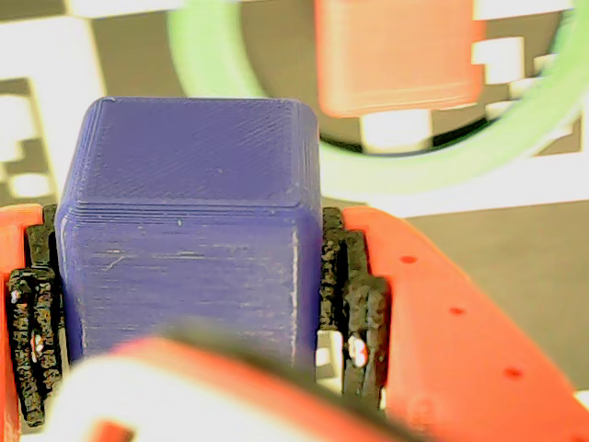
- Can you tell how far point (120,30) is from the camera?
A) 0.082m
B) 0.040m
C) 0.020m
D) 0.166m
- D
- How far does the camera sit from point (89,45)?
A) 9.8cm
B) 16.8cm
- B
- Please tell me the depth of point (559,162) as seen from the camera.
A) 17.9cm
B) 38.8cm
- A
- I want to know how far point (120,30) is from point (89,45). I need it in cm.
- 1.0cm
